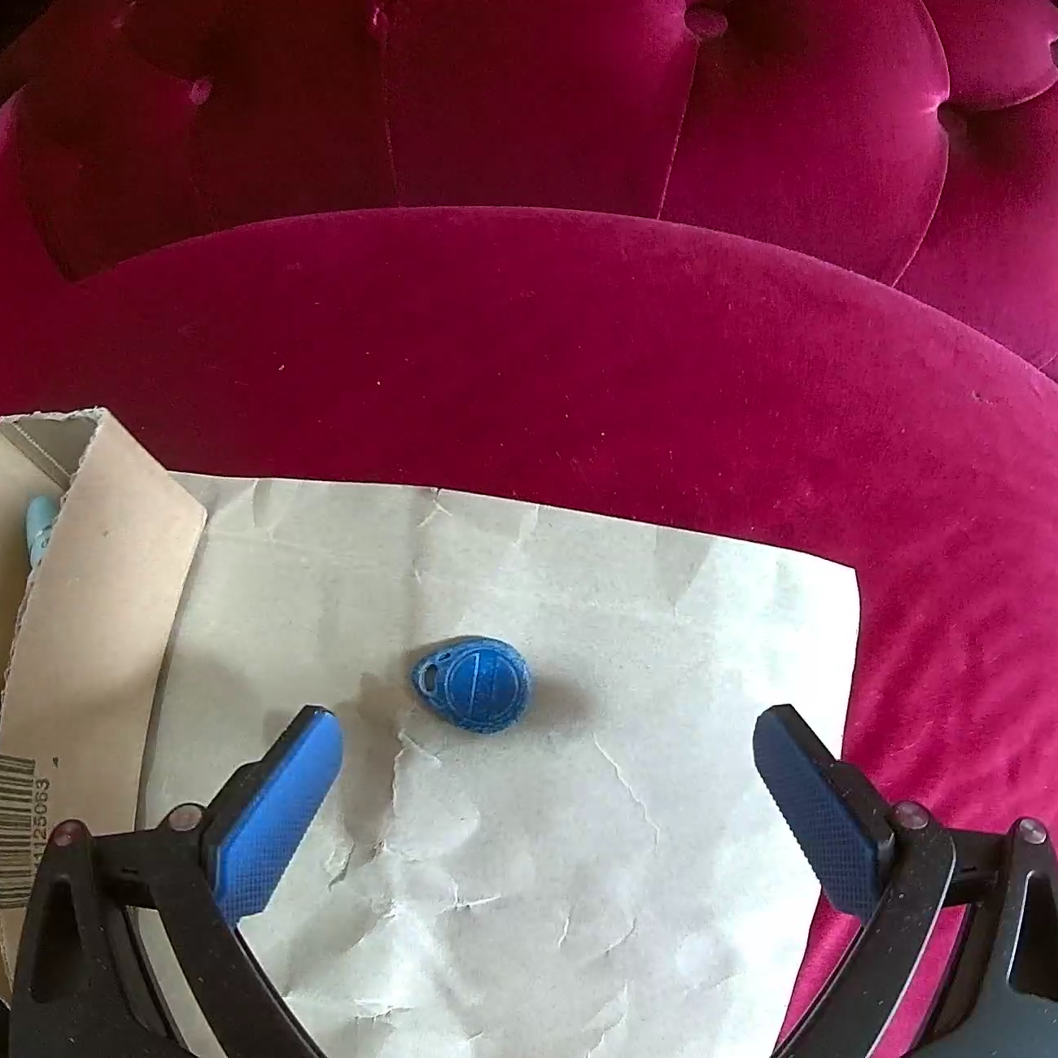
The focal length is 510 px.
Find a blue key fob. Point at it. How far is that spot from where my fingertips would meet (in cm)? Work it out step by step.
Where the fingertips would meet: pixel (554, 707), depth ≈ 12.9 cm
Blue key fob: pixel (474, 682), depth ≈ 13.4 cm
Forward = object depth − fingertip depth = 13.4 − 12.9 = 0.5 cm
Right of the fingertips ≈ -2.2 cm
Down from the fingertips ≈ -0.5 cm
Total distance = √(forward² + right² + down²) = √(0.5² + (-2.2)² + (-0.5)²) = 2.3 cm
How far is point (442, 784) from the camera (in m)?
0.13
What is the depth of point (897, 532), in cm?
15.5
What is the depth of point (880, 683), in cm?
15.6
